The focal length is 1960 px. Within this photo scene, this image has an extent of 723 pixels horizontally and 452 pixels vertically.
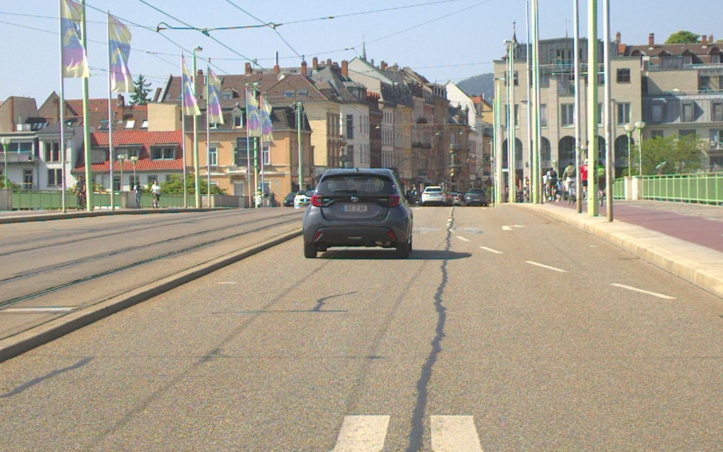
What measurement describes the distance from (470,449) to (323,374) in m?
3.83

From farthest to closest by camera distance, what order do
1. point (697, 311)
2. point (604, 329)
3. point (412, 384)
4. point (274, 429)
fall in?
point (697, 311) > point (604, 329) > point (412, 384) > point (274, 429)

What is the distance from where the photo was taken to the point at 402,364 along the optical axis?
15.1 meters

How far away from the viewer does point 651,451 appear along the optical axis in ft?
34.5

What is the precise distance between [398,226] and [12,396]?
60.4 feet

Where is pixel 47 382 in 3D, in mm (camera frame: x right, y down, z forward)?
(-2188, 1087, 13663)

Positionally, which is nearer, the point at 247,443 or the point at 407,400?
the point at 247,443

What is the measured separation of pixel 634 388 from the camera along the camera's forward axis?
530 inches

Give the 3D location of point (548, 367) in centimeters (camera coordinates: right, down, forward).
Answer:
(141, 106, 1477)

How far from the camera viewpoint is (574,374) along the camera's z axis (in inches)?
562

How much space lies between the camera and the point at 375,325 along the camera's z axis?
18471 millimetres

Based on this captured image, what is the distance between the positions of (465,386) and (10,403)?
315 centimetres

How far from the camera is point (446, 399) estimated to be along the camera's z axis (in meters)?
12.8

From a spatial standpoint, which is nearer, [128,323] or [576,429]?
[576,429]

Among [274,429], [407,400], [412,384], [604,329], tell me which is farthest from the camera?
[604,329]

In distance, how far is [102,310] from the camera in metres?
19.2

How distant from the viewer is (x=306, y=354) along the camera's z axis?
51.8ft

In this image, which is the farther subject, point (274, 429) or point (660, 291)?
point (660, 291)

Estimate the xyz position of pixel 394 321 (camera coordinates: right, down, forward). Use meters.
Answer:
(0.32, 0.92, 18.97)

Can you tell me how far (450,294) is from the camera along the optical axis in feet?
75.4

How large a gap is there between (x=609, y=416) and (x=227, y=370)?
3.66 meters

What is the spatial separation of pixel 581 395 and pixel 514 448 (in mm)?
2628

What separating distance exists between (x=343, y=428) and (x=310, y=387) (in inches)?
79.3
